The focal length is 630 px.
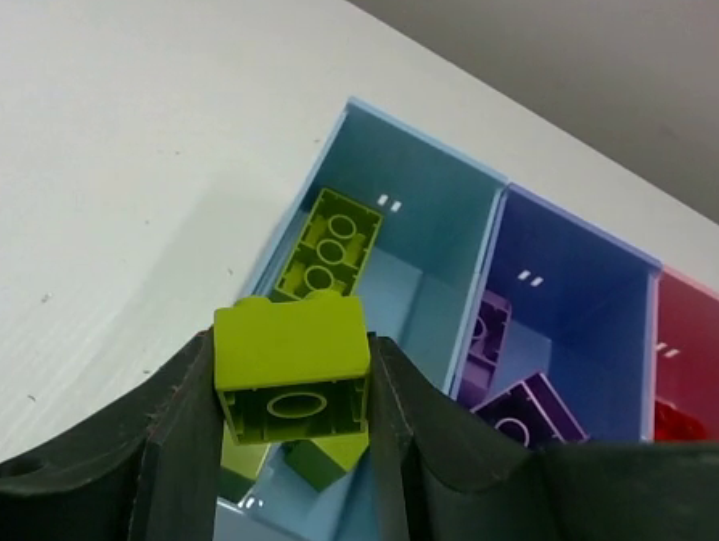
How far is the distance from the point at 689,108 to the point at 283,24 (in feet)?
0.921

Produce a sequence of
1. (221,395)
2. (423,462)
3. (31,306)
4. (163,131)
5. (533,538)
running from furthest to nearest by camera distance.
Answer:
(163,131) → (31,306) → (221,395) → (423,462) → (533,538)

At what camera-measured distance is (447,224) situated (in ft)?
0.955

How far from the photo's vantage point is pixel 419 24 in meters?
0.463

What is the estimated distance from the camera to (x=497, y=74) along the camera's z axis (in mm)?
469

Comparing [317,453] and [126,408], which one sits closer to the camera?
[126,408]

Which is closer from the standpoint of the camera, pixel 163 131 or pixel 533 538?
pixel 533 538

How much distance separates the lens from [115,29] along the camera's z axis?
337 millimetres

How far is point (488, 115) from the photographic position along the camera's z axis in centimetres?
41.0

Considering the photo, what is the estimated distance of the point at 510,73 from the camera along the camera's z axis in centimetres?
46.5

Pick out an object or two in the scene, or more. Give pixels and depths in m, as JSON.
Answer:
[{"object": "yellow-green lego", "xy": [288, 345], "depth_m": 0.131}]

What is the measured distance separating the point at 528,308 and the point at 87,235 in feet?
0.685

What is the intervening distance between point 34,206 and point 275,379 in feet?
0.637

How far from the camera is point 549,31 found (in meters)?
0.438

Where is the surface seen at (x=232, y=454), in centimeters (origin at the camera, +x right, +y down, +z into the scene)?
(-4.0, 5.8, 19.7)

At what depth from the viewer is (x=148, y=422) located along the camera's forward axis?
0.091m

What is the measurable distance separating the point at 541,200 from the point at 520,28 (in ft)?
0.751

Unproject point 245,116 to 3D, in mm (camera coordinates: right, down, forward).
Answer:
(-61, -82, 336)
